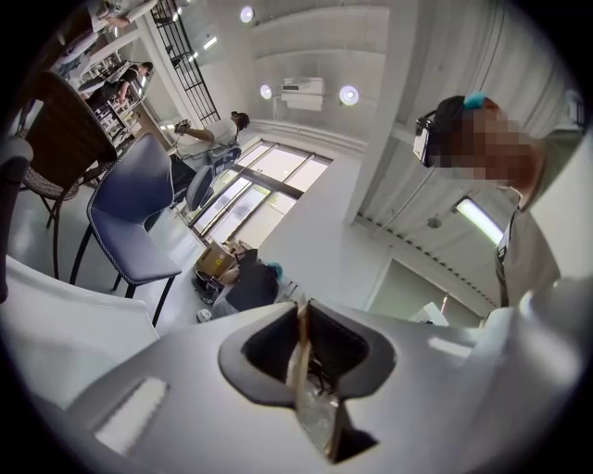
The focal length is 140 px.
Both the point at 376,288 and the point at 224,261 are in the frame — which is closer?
the point at 224,261

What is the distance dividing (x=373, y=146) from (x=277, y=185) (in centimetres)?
292.9

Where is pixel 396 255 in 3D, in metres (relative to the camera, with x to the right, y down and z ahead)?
(1.967, 0.435, 2.504)

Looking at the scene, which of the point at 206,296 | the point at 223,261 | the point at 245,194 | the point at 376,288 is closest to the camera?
the point at 206,296

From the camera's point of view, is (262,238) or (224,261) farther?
(262,238)

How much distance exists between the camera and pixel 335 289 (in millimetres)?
2364

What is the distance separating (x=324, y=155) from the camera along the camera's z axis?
4.236 meters

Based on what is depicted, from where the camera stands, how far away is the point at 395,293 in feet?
7.557

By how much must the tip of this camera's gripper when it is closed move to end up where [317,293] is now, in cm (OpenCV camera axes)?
(31.3, 99.8, 224.6)

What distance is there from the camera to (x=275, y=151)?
477.2 centimetres

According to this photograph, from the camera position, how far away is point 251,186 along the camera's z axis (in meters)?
4.031

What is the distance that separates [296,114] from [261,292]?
594.8 cm

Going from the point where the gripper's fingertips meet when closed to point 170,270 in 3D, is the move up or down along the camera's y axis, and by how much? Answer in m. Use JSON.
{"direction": "down", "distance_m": 0.106}

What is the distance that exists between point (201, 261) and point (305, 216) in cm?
220.5

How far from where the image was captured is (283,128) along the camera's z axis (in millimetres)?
4411

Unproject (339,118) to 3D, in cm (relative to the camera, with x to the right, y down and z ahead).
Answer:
(129.3, -374.5, 363.6)

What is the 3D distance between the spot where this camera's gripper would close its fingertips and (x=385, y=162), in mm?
2064

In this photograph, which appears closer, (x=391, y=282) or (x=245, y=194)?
(x=391, y=282)

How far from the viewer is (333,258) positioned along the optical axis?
2611 millimetres

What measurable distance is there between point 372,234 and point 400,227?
1.909ft

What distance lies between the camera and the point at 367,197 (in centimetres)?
225.2

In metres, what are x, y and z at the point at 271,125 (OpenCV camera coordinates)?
(-1.058, -4.260, 4.598)

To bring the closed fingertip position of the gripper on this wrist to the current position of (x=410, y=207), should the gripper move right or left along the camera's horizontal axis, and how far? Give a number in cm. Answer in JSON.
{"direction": "right", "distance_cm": 175.0}

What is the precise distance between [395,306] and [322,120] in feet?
18.836

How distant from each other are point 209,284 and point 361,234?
2754 millimetres

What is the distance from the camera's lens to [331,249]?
269.3 cm

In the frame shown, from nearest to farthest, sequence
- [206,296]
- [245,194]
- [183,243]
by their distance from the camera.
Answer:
[206,296] < [183,243] < [245,194]
